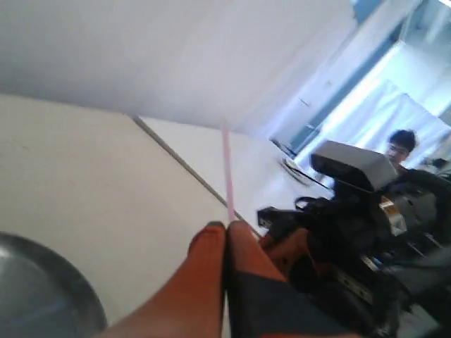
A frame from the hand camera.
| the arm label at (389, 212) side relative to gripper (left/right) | right |
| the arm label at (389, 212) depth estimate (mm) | 320 |
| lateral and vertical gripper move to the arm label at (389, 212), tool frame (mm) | right by 149, down by 91 |
